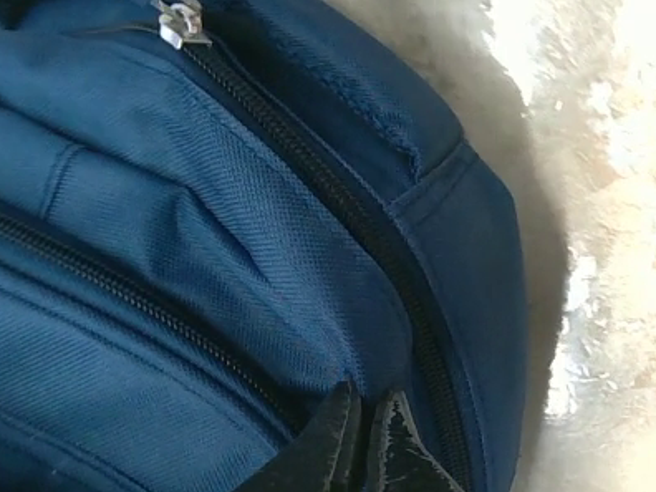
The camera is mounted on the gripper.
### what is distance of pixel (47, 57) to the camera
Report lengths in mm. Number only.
169

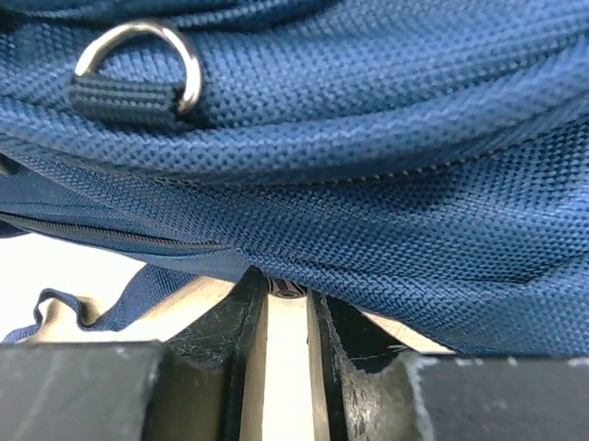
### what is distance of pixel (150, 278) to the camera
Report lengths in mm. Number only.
198

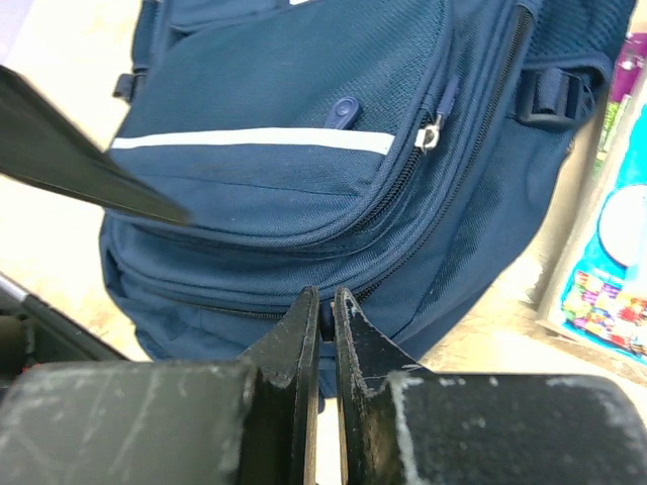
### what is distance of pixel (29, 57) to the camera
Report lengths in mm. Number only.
491

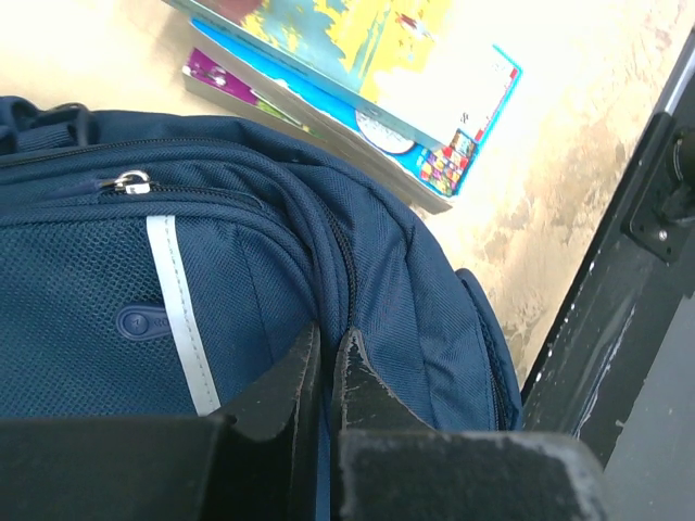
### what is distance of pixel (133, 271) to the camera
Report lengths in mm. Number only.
139

